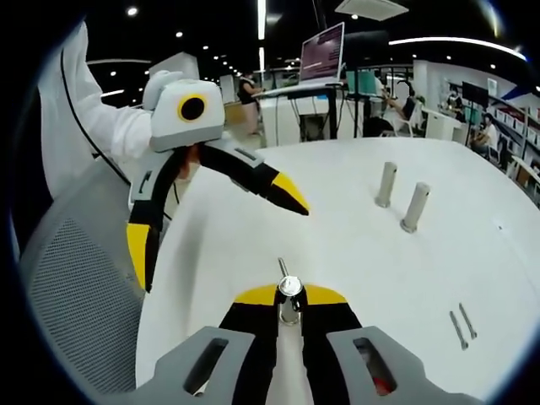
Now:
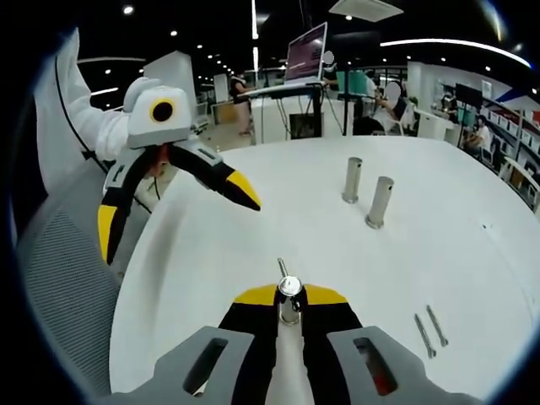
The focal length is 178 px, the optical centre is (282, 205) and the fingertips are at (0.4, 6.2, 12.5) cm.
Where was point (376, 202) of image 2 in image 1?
[412, 207]
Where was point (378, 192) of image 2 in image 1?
[415, 198]
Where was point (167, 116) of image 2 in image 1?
[198, 114]
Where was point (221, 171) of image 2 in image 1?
[263, 173]
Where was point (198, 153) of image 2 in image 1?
[236, 154]
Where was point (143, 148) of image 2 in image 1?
[171, 150]
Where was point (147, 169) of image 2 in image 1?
[176, 173]
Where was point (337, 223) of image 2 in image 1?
[376, 227]
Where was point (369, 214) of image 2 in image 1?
[405, 219]
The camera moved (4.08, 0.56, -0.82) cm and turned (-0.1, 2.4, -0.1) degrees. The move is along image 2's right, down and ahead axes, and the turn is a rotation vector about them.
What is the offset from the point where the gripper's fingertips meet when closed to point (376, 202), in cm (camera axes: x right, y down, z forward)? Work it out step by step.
Same point in image 1: (412, 207)
Lens distortion: too large to triangulate
Depth by eye ≈ 19.5 cm
Right of the camera ≈ 11.3 cm
Down from the camera ≈ -0.3 cm
Offset = (right, down, depth) - fingertips = (11.3, -0.3, 19.5) - (0.4, 6.2, 12.5) = (10.9, -6.5, 7.0) cm
Would closing now pinch that exact spot? no
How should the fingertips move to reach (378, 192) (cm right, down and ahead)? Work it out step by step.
Same point in image 1: (415, 198)
Lens distortion: too large to triangulate
Depth by eye ≈ 18.7 cm
Right of the camera ≈ 11.1 cm
Down from the camera ≈ -1.5 cm
Offset = (right, down, depth) - fingertips = (11.1, -1.5, 18.7) - (0.4, 6.2, 12.5) = (10.7, -7.7, 6.2) cm
Would closing now pinch that exact spot? no
